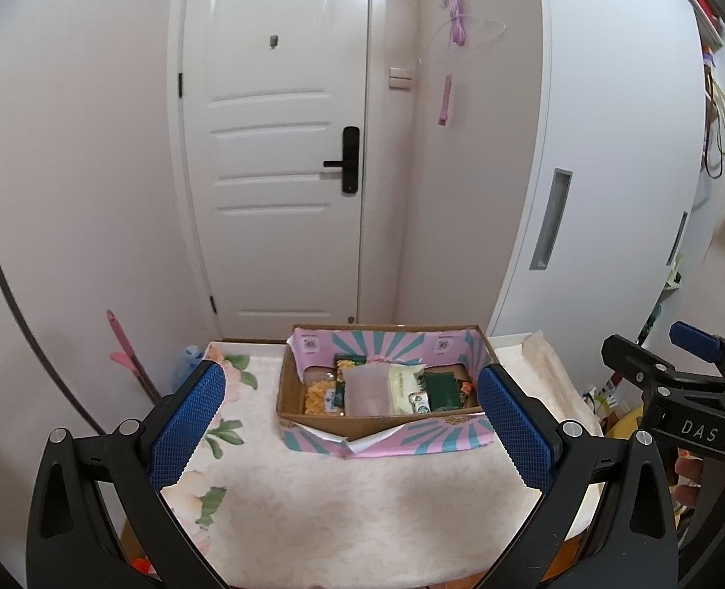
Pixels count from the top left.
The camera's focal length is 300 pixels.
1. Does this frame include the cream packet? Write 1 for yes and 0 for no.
1
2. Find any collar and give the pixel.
not in the image
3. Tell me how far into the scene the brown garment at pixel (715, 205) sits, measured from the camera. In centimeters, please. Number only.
no brown garment in view
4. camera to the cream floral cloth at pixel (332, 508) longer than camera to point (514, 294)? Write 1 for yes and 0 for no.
0
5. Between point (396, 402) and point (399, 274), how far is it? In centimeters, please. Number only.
104.0
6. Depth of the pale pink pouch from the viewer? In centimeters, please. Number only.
40.9
